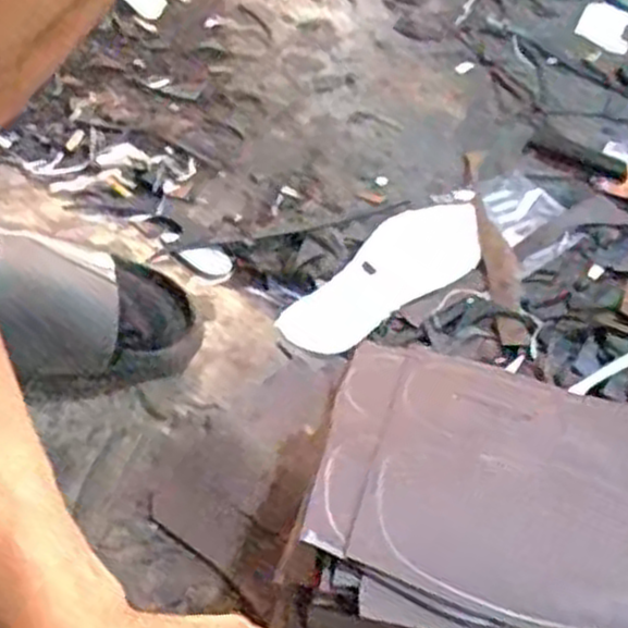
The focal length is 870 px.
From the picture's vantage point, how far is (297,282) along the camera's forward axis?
0.717 metres

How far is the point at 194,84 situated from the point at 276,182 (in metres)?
0.171

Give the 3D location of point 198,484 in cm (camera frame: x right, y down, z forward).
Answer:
(-6.9, 10.4, 53.8)

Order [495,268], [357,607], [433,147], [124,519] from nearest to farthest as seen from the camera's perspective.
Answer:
[357,607], [124,519], [495,268], [433,147]

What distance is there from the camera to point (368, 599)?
0.402 metres

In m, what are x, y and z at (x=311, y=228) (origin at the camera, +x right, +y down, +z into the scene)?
(-0.002, -0.074, 0.745)

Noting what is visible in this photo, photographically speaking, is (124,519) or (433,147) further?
(433,147)

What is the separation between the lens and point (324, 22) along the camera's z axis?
3.270ft

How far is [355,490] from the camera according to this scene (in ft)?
1.437

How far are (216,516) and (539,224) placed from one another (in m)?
0.415

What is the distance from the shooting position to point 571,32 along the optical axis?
3.229 feet

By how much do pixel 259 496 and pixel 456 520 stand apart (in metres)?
0.141

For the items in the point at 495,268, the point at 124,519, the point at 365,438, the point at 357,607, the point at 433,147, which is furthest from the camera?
the point at 433,147

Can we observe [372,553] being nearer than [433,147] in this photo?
Yes

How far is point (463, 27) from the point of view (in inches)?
38.70

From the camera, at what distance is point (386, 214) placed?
77.6cm

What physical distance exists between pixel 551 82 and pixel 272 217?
0.374 m

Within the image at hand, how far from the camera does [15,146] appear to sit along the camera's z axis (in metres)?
0.820

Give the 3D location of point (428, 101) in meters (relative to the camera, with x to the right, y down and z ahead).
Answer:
(0.121, -0.224, 0.903)

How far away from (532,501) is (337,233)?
1.135ft

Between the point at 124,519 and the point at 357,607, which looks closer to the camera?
the point at 357,607

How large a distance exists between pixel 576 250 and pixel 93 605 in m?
0.540

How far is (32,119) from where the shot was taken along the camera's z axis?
841mm
